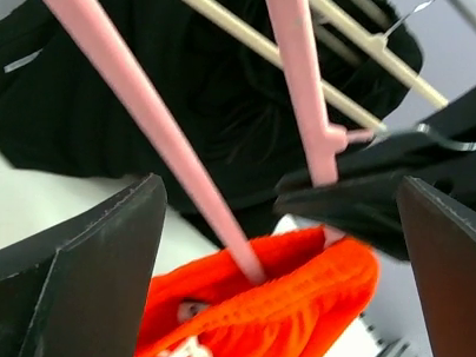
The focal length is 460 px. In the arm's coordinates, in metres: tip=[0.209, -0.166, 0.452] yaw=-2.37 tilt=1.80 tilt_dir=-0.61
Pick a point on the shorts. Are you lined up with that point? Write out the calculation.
Shorts: pixel (265, 317)
Going straight down, the gripper lands: below the image
Offset right in the image ≈ 0.097 m
Offset up in the image ≈ 0.075 m
Image right, in the arm's axes = (cos(yaw), sin(yaw)) = (cos(-2.37), sin(-2.37)) = (-0.717, -0.697)
Image up, in the arm's axes = (-sin(yaw), cos(yaw)) = (0.697, -0.717)
Move = offset right × image right + offset up × image up = 0.097 × (-0.717, -0.697) + 0.075 × (0.697, -0.717) = (-0.017, -0.121) m
Target = tip + move = (0.209, -0.166) + (-0.017, -0.121) = (0.192, -0.287) m
Distance to move = √((-0.017)² + (-0.121)²) = 0.122 m
Lined up (within 0.02 m)? 0.122 ≥ 0.02, so no
